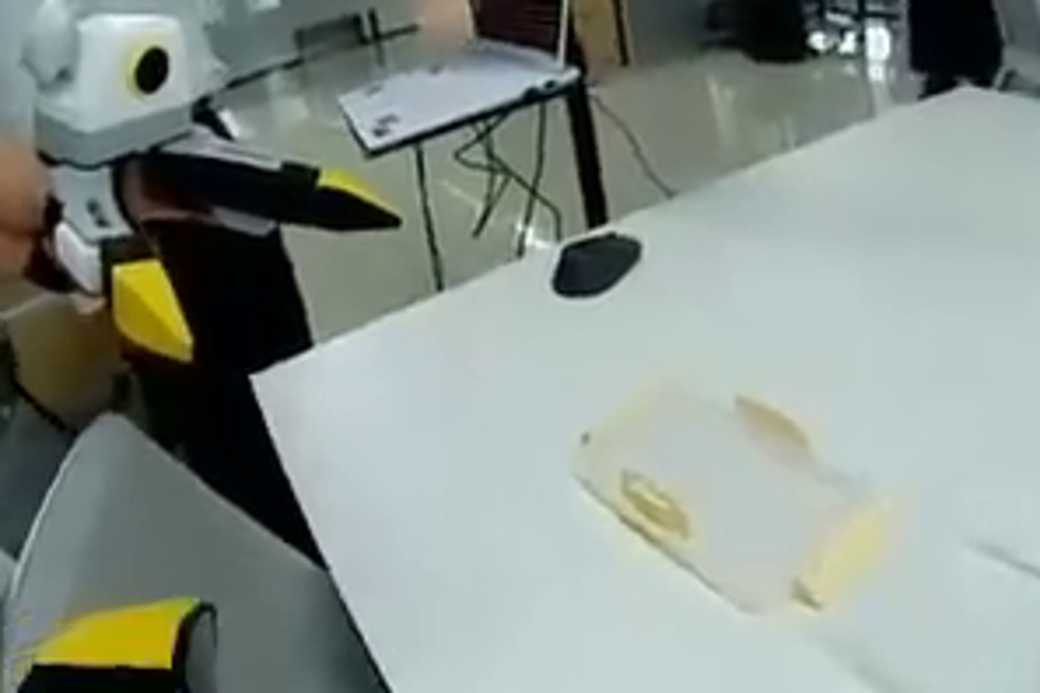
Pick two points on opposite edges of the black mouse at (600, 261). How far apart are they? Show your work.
Real size ≈ 9.8 cm
Edge pixels: (552, 281), (643, 245)
Size in the image = √((643 - 552)² + (281 - 245)²) = 98 px
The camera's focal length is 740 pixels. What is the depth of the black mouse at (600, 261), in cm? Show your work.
Distance = focal length × real size / size in the image = 740 × 9.8 / 98 = 74.0 cm
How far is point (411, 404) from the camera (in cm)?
55.0
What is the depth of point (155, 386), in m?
0.905
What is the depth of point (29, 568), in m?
0.210
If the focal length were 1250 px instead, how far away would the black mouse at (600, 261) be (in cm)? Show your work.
Distance = focal length × real size / size in the image = 1250 × 9.8 / 98 = 125.0 cm
